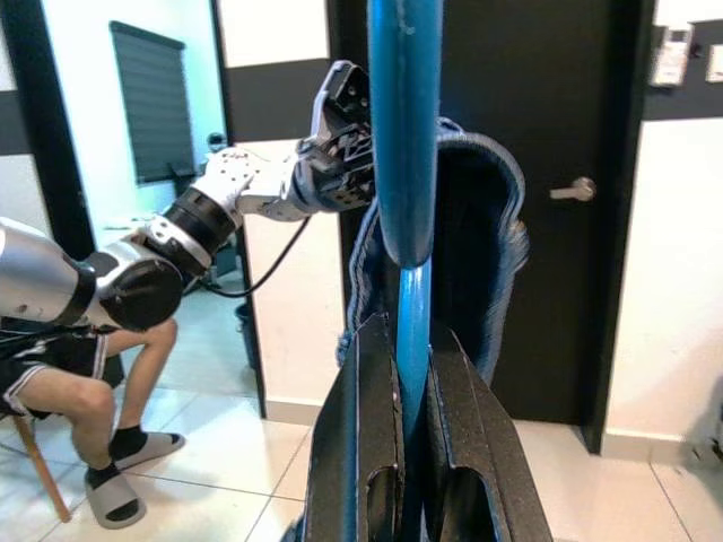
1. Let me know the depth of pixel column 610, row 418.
1232mm
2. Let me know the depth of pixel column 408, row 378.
77mm
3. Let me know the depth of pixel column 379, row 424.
68mm
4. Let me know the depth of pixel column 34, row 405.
1056mm
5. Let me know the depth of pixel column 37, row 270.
317mm
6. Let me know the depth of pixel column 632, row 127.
1079mm
